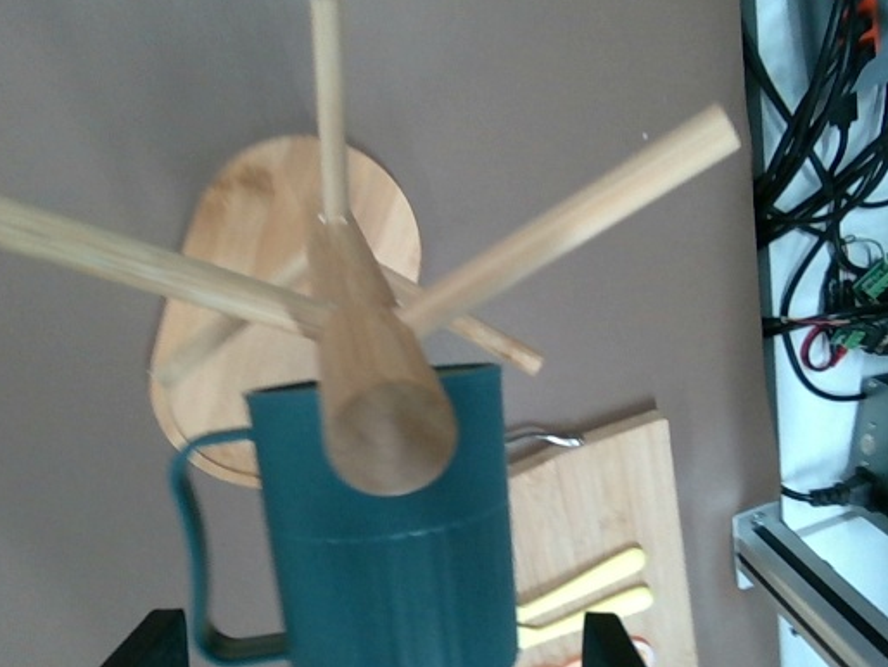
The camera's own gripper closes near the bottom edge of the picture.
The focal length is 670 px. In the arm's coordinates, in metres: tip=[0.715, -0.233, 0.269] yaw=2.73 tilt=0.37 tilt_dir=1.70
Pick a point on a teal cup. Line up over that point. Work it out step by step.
Teal cup: at (396, 584)
Spot straight below the gripper: (385, 651)
Offset right in the picture ≈ 0.004 m
Offset up in the picture ≈ 0.024 m
Picture right, in the arm's axes = (cos(yaw), sin(yaw)) = (cos(2.73), sin(2.73)) = (-0.916, 0.400)
Picture up, in the arm's axes = (-sin(yaw), cos(yaw)) = (-0.400, -0.916)
Move = offset right × picture right + offset up × picture up = 0.004 × (-0.916, 0.400) + 0.024 × (-0.400, -0.916) = (-0.013, -0.020) m
Target = tip + move = (0.715, -0.233) + (-0.013, -0.020) = (0.702, -0.253) m
Distance to move = √((-0.013)² + (-0.020)²) = 0.024 m
Lined up already (within 0.02 m)? 0.024 ≥ 0.02, so no
